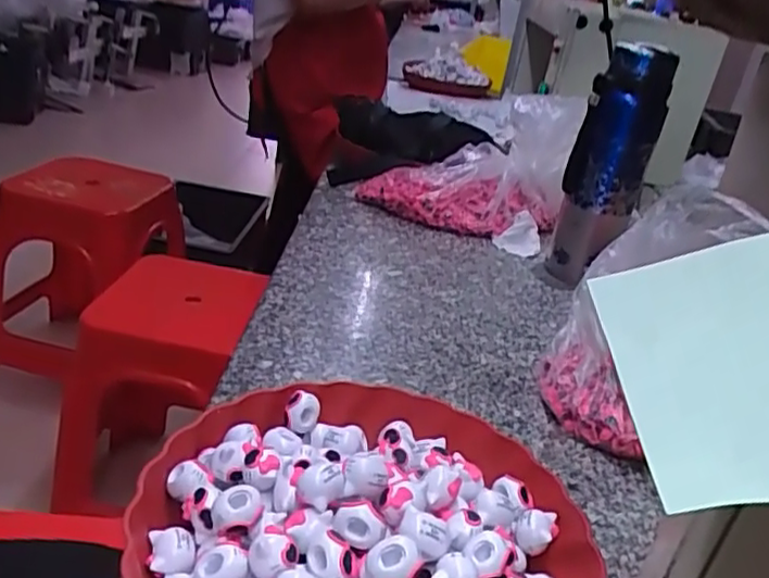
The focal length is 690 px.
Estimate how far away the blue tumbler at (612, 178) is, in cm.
79.1
